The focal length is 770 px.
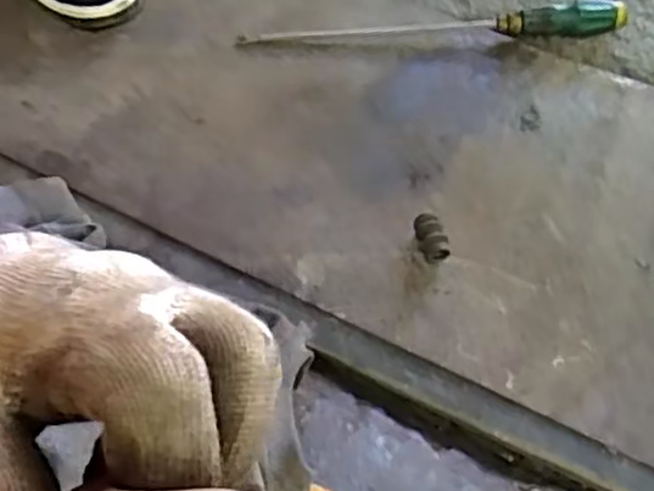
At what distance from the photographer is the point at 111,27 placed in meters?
0.782

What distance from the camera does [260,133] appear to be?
2.338ft

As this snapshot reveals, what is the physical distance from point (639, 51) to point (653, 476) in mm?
426

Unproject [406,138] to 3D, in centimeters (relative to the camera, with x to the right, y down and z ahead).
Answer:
(7.2, -9.8, 69.7)

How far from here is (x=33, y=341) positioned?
20.3 centimetres

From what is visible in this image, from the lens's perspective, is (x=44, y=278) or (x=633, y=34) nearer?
(x=44, y=278)

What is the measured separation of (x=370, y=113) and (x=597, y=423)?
33.5 centimetres

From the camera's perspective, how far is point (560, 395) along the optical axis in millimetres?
573

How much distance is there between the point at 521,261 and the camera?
631 millimetres

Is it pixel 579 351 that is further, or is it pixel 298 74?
pixel 298 74

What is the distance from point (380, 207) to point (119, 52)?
1.039 ft

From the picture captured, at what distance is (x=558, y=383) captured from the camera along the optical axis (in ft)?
1.893

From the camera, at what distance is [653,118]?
71.1cm

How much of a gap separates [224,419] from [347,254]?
444mm

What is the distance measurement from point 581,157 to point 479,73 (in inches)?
5.18

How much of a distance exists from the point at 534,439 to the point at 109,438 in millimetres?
440

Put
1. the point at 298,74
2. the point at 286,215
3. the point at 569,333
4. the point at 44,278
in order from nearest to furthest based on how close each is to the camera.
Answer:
1. the point at 44,278
2. the point at 569,333
3. the point at 286,215
4. the point at 298,74

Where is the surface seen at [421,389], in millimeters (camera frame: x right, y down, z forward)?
(72, 109, 587)

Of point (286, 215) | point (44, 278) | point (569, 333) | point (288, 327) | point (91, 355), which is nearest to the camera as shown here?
point (91, 355)

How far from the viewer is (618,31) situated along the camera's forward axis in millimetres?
764

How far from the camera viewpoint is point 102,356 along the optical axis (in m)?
0.189

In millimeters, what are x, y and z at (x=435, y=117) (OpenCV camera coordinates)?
(100, -118, 705)

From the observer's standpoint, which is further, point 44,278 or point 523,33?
point 523,33
